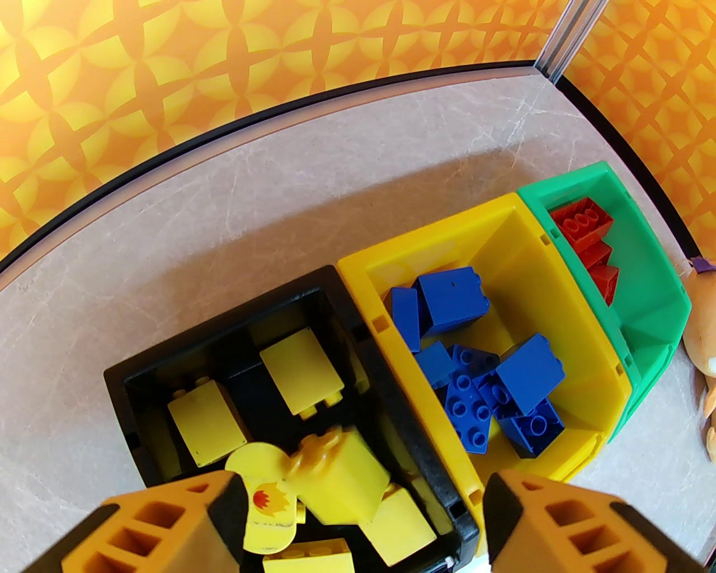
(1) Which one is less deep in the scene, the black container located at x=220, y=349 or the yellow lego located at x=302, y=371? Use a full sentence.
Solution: Between the black container located at x=220, y=349 and the yellow lego located at x=302, y=371, the one that comes first in depth is the black container.
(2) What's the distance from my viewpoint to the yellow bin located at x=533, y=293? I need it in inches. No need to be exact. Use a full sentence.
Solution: The yellow bin located at x=533, y=293 has a depth from the camera of 8in.
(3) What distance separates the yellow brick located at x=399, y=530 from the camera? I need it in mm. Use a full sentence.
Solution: The yellow brick located at x=399, y=530 is at a depth of 166mm.
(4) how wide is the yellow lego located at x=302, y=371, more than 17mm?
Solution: Yes
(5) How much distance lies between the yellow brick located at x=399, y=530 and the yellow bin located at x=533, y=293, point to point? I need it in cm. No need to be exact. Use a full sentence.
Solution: From the yellow brick located at x=399, y=530 to the yellow bin located at x=533, y=293 it is 16cm.
